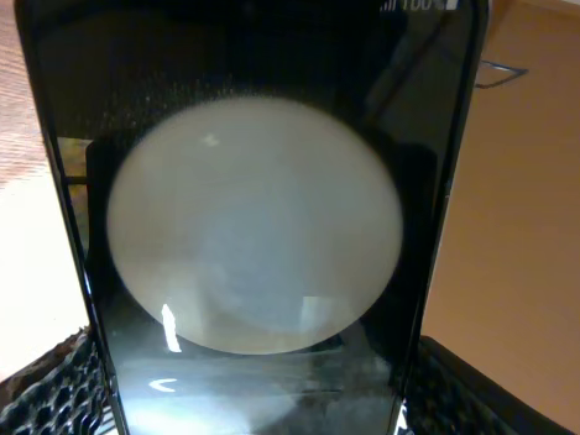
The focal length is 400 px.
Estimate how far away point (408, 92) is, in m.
0.07
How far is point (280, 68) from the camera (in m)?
0.07
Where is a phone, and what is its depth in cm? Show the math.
Pixel: (256, 202)
Edge pixels: (63, 212), (444, 212)
Apparent span = 444 − 63 = 381 px
Physical span ≈ 7.5 cm
Depth = focal length × physical span / apparent span = 400 × 7.5 / 381 = 7.9 cm
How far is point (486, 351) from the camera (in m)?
0.85
